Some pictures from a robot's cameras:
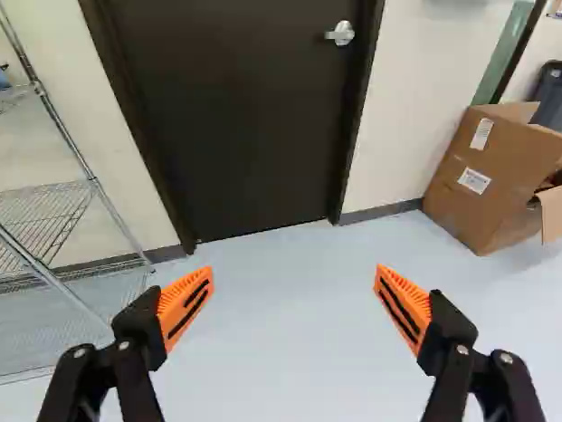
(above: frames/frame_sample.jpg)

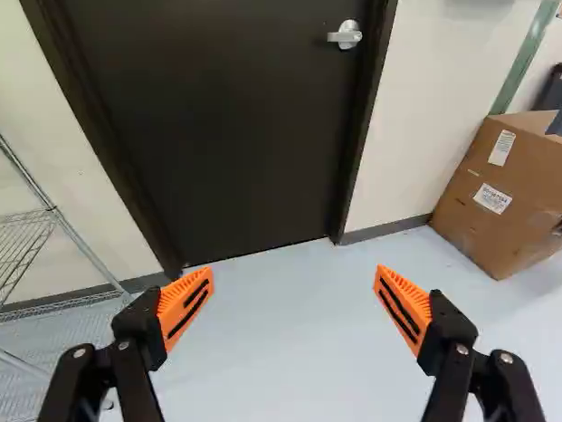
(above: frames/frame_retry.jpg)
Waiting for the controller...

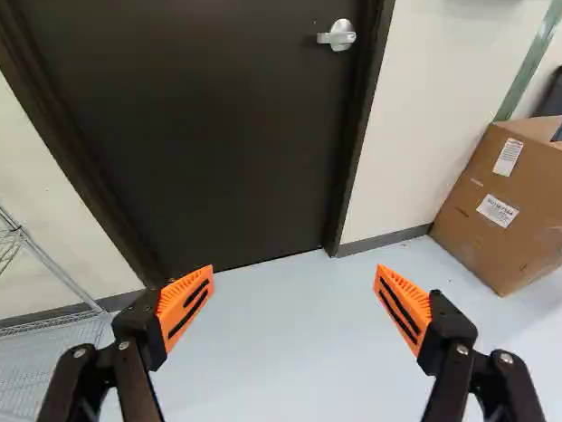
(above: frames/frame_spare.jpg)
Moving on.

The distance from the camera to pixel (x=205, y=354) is 85.4 centimetres.
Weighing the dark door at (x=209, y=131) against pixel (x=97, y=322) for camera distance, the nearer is the dark door at (x=209, y=131).
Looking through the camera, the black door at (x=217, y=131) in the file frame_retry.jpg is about 85.0 centimetres away.
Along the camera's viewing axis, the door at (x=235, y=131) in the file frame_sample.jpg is 103.7 centimetres out.
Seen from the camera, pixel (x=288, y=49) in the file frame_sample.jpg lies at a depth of 89.7 centimetres.
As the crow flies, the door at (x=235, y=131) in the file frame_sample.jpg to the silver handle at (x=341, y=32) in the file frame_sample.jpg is 57.2 centimetres.
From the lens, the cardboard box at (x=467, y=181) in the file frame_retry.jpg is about 118.3 centimetres away.
